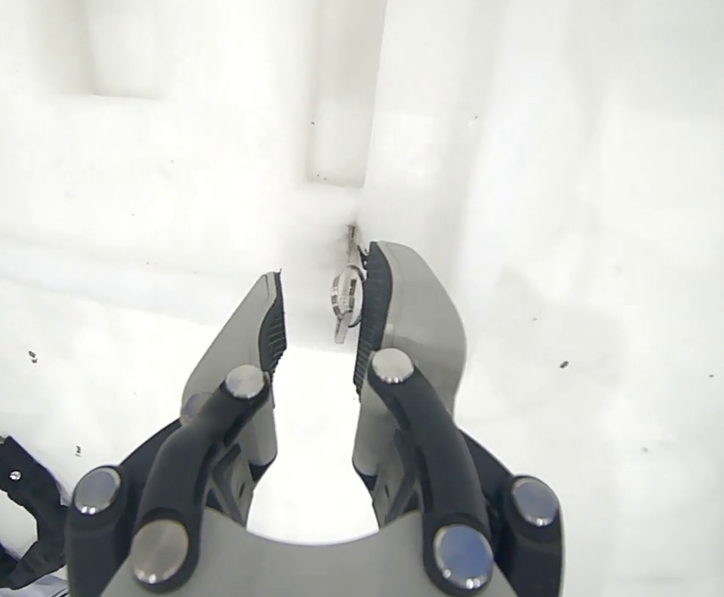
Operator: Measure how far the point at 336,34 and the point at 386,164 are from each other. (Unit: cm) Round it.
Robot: 4 cm
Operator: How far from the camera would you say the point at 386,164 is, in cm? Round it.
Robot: 13 cm
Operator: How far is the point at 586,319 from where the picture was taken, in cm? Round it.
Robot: 18 cm
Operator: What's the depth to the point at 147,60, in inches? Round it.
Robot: 5 in
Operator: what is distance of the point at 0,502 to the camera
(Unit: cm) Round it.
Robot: 34 cm
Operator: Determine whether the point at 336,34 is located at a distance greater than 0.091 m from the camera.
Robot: yes
